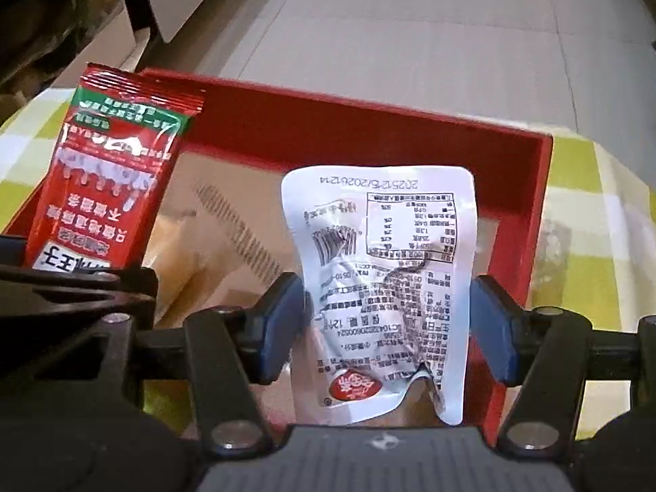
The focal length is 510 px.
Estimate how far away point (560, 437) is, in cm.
5.5
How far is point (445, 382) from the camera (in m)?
0.14
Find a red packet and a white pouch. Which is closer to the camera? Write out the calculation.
Red packet: pixel (125, 124), depth ≈ 18.0 cm
White pouch: pixel (384, 243), depth ≈ 14.4 cm
Compare the depths: 14.4 < 18.0
Closer: white pouch
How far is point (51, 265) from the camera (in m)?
0.17
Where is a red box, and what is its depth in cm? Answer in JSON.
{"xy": [264, 127], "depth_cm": 32.9}
